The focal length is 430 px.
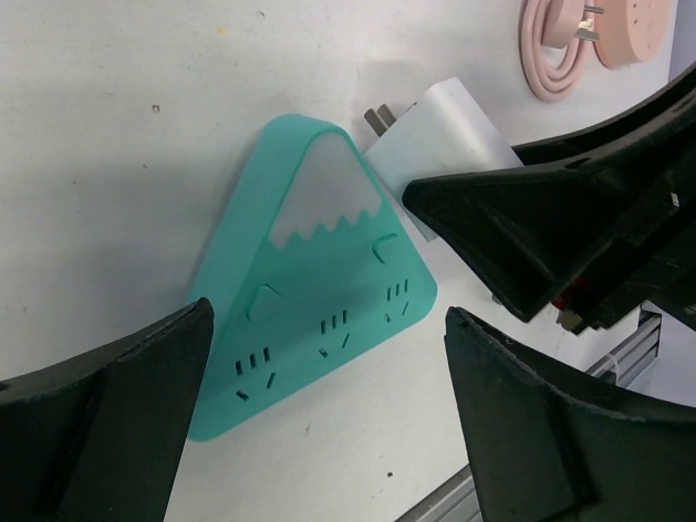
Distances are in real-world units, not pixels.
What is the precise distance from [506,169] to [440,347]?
16.7 cm

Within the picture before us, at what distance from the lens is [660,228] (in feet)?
0.484

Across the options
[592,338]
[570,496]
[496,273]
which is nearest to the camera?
[570,496]

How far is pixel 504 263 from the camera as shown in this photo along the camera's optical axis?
18.7 cm

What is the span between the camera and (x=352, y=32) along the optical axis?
0.220m

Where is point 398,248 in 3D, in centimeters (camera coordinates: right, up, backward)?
(2.4, 0.6, -20.6)

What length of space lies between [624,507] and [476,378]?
5.6 cm

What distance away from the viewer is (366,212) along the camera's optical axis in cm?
18.6

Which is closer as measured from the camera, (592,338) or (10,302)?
(10,302)

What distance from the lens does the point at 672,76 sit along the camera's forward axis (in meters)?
0.569

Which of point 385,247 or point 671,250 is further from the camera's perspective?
point 385,247

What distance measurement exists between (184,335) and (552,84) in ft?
1.108

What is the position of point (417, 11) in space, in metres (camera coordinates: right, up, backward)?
(0.040, 0.142, -0.246)

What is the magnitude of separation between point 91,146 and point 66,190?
0.72 inches

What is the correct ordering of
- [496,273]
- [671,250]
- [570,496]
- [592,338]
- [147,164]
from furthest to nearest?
[592,338], [496,273], [147,164], [671,250], [570,496]

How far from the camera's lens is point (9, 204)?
0.143 m

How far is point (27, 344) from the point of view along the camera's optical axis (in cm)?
15.2

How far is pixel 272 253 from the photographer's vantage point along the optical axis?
0.162 m

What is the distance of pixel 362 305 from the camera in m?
0.202

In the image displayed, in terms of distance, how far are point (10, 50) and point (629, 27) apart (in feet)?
1.408

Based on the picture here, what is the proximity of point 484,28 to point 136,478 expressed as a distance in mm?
310

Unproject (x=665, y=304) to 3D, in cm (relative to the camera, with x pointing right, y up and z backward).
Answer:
(11.9, -1.6, -16.1)

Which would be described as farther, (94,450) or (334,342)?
(334,342)
